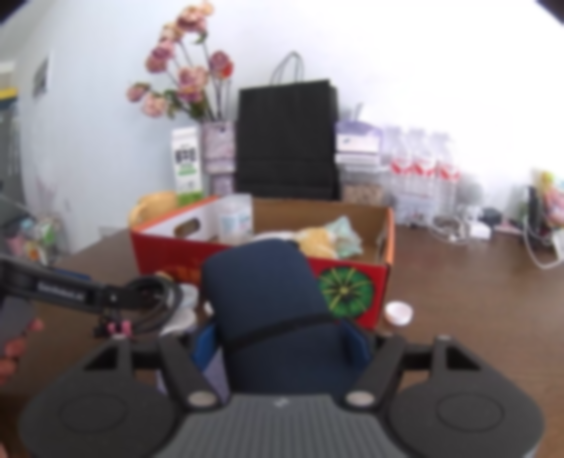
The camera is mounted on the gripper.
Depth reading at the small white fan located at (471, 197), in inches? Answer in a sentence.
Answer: In camera coordinates, the small white fan located at (471, 197) has a depth of 21.6 inches.
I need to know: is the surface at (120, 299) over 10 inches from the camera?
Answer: No
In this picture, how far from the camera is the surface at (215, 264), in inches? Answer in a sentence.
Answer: The camera sees the surface at (215, 264) at a depth of 5.6 inches.
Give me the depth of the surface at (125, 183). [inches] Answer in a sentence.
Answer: The distance from the camera to the surface at (125, 183) is 41.1 inches.
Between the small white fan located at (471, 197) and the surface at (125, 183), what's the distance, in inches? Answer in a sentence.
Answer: The vector from the small white fan located at (471, 197) to the surface at (125, 183) has a length of 50.2 inches.
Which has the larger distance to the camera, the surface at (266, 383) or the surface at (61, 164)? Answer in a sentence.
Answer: Comparing how far the surface at (266, 383) and the surface at (61, 164) are from the camera, the farther is the surface at (61, 164).
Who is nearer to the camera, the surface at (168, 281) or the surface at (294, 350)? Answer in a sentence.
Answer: Of the surface at (168, 281) and the surface at (294, 350), the shallower in depth is the surface at (294, 350).
